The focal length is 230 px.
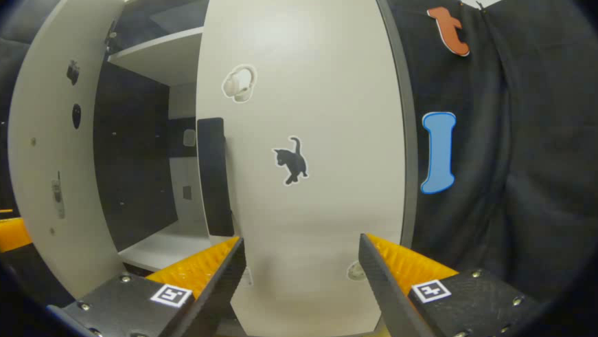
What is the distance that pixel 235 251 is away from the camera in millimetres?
132

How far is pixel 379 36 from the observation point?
0.220m

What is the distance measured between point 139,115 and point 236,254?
47.1cm

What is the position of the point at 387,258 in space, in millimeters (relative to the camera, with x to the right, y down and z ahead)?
(52, 62, 113)

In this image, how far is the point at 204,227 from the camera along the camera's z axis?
53.2 centimetres

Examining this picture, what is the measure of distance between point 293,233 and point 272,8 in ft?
1.098

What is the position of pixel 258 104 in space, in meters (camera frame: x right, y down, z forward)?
(-0.046, -0.082, 0.238)

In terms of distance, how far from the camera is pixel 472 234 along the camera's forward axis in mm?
639

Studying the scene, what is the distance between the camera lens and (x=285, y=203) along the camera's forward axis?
0.830ft

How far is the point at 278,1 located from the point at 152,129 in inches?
17.59

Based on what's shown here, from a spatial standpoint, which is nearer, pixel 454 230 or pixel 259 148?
pixel 259 148

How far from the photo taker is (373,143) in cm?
24.0

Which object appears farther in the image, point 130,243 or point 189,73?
point 189,73

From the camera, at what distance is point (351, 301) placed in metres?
0.277

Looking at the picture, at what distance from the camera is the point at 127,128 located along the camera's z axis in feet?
1.184

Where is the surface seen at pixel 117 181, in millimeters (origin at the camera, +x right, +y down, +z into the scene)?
(-364, 41, 329)

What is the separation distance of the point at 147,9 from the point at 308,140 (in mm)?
525

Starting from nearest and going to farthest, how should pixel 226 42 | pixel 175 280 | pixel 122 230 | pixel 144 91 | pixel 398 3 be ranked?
pixel 175 280
pixel 226 42
pixel 122 230
pixel 144 91
pixel 398 3

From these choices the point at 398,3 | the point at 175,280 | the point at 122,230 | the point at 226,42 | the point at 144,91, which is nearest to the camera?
the point at 175,280

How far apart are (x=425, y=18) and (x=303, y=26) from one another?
67.9 cm

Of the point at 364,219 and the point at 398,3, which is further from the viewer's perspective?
the point at 398,3

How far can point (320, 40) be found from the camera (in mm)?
226

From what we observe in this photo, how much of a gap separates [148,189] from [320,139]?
44.6 centimetres
